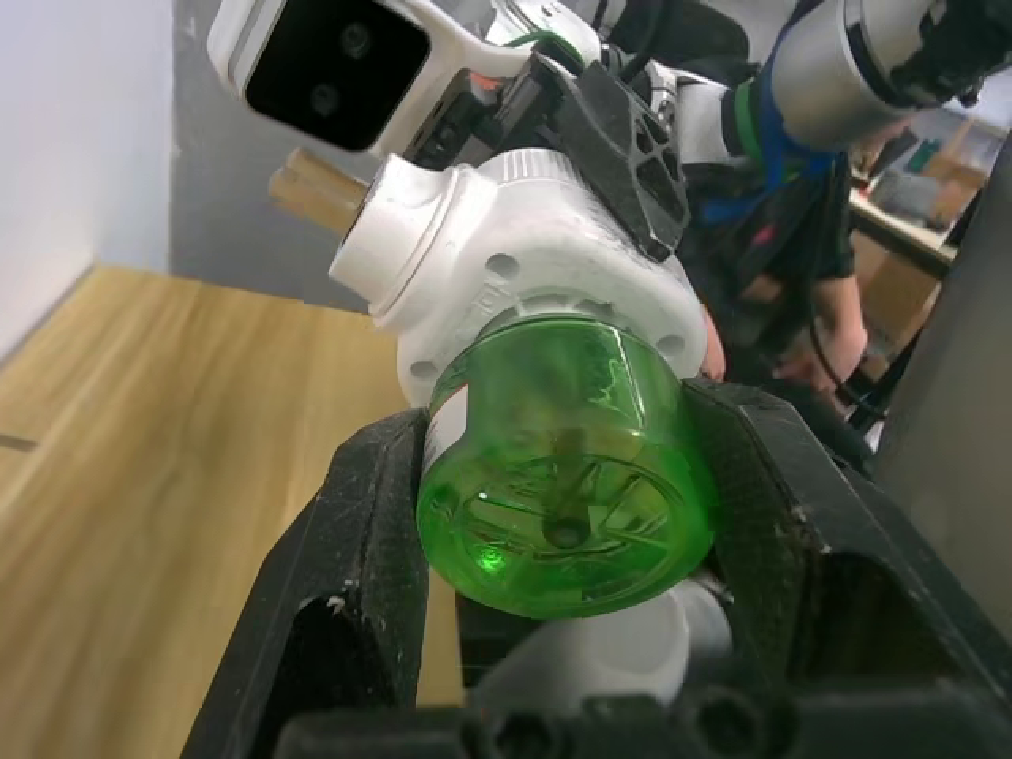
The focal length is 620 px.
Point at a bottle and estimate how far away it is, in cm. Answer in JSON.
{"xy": [555, 475], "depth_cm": 8.3}
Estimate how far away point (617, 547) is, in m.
0.092
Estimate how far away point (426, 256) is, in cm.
11.0
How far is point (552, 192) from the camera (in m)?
0.113
